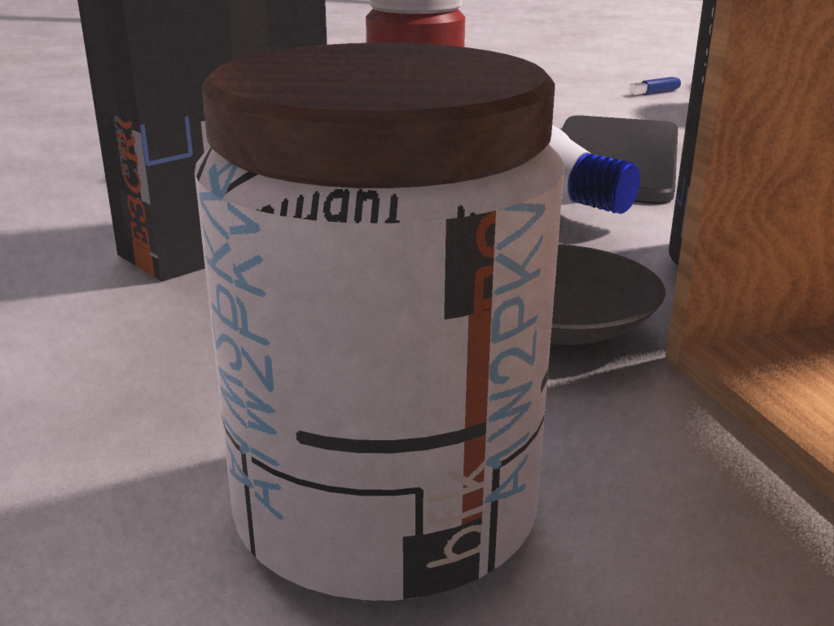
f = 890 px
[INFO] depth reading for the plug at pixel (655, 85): 711mm.
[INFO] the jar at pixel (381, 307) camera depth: 175mm.
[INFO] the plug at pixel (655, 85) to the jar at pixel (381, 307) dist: 599mm.
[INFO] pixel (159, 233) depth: 377mm.
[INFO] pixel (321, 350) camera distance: 181mm.
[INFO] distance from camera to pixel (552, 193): 188mm.
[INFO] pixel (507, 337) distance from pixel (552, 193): 32mm.
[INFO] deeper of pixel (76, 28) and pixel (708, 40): Pixel (76, 28).
